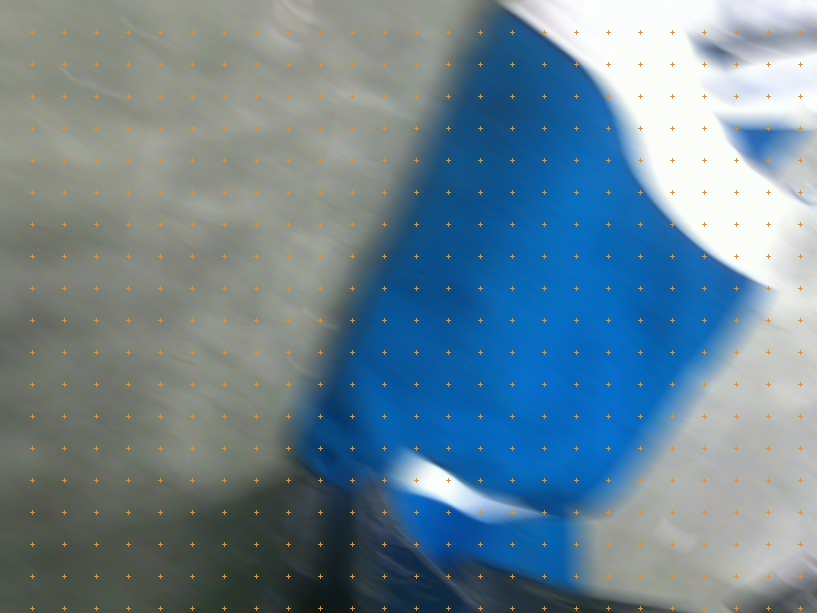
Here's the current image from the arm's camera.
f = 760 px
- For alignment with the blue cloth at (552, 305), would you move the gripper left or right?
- right
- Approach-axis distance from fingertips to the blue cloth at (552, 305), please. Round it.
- 3 cm
